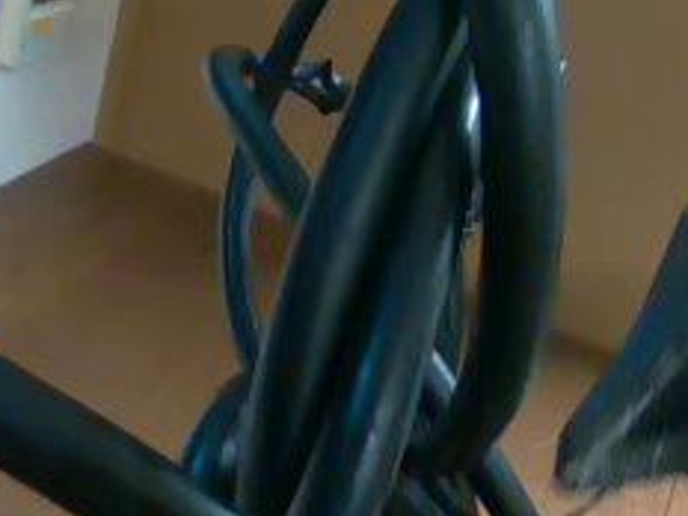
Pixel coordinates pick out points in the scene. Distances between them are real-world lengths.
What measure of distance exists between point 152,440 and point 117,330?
139 millimetres

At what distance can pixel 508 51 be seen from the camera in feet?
0.24

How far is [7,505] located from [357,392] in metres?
0.56

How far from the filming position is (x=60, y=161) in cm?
103.7

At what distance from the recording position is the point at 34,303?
0.78 metres

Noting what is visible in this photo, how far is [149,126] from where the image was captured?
109.4 cm

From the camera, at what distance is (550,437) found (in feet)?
2.76

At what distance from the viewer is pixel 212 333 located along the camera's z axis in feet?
2.71

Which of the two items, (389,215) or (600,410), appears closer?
(389,215)

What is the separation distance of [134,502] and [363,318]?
0.075 feet

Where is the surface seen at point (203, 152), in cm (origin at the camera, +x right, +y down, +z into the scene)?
(-16.2, -12.0, 108.8)

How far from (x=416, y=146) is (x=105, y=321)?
744mm

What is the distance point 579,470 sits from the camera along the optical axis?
0.20 meters

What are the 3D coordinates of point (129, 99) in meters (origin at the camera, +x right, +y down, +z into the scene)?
(-0.249, -0.183, 1.090)

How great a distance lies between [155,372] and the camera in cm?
75.1

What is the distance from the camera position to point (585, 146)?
97.4cm

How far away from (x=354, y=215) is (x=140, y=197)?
3.170ft

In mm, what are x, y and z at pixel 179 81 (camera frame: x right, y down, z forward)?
(-186, -198, 1066)

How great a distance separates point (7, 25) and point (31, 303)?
0.829ft
